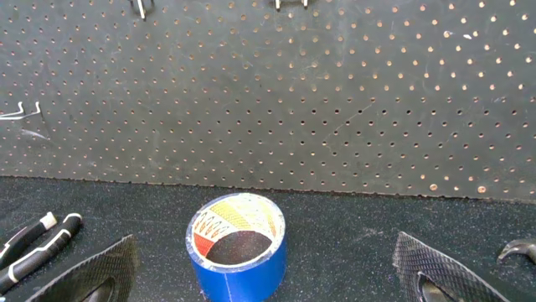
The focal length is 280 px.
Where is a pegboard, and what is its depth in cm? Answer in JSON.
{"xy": [345, 96], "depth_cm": 30.0}
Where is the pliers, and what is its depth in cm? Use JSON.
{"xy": [18, 267], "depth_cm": 26.7}
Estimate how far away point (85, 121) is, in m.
0.371
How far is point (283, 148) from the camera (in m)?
0.335
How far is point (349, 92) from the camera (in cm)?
29.8
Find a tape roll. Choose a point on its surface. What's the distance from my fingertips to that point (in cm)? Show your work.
Where the fingertips would meet: at (267, 238), depth ≈ 9.9 cm
Tape roll: at (235, 231), depth ≈ 29.2 cm
Forward = object depth - fingertip depth = 29.2 - 9.9 = 19.3 cm
Right of the fingertips ≈ -3.3 cm
Down from the fingertips ≈ 5.3 cm
Straight-line distance = sqrt(forward^2 + right^2 + down^2) = sqrt(19.3^2 + (-3.3)^2 + 5.3^2) = 20.3 cm
